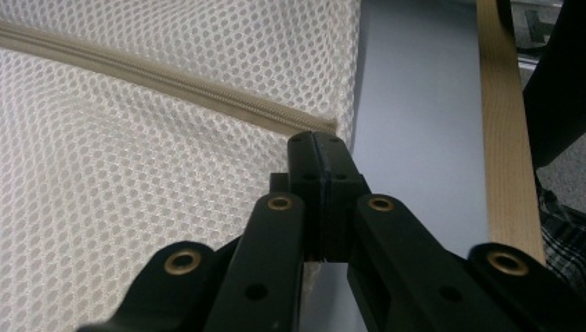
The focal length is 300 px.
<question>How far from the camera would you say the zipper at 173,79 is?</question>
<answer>about 13.7 centimetres</answer>
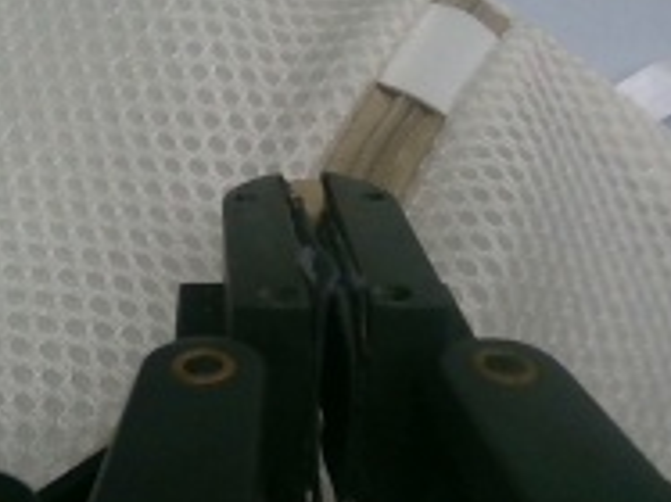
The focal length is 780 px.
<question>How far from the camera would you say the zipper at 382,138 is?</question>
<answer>about 11.9 centimetres</answer>
